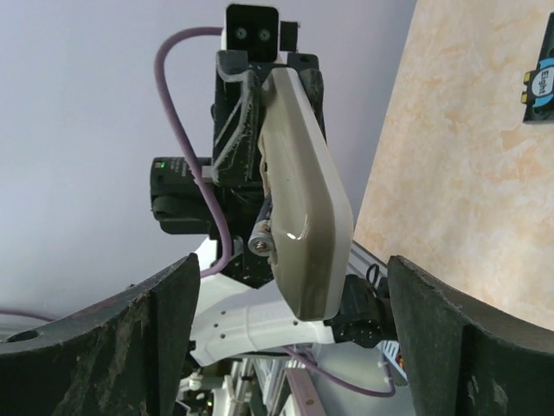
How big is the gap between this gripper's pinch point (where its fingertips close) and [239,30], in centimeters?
21.4

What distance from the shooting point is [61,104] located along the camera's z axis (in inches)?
26.17

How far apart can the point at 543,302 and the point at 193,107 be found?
0.627 m

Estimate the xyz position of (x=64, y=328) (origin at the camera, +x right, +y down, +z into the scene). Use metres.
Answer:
(-0.044, 0.025, 0.079)

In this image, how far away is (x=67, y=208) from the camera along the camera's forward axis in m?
0.707

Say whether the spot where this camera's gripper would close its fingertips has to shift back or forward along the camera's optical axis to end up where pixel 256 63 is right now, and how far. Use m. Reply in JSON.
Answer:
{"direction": "forward", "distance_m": 0.142}

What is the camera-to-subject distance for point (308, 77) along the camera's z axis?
0.172 meters

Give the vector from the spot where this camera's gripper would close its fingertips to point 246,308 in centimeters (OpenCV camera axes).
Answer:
(-4.9, 11.9, 38.1)

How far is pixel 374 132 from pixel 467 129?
0.297 m

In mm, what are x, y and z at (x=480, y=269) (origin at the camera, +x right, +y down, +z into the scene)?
(261, 79, 459)

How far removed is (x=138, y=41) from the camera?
2.196 ft

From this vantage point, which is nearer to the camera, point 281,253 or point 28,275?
point 281,253

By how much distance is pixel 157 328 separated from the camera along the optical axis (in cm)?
10.4

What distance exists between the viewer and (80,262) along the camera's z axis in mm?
736

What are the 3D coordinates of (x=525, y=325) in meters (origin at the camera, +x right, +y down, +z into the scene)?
(0.056, 0.026, 0.079)

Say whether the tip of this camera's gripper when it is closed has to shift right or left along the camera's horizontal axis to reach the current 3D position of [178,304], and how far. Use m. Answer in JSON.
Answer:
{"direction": "left", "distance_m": 0.038}

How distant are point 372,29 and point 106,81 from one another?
521 millimetres

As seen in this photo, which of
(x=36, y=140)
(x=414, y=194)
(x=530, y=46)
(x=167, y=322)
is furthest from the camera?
(x=36, y=140)

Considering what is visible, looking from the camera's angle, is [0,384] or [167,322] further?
[167,322]

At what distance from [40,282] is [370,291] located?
61.3cm

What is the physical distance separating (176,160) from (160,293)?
234 millimetres

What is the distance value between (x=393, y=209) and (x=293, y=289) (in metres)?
0.589

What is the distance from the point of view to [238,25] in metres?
0.288

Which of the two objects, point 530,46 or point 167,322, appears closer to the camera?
point 167,322

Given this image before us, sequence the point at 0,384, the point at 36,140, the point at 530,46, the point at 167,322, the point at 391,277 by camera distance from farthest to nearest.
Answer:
the point at 36,140 > the point at 530,46 > the point at 391,277 > the point at 167,322 > the point at 0,384

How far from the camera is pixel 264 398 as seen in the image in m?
1.050

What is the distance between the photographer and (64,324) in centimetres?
8.5
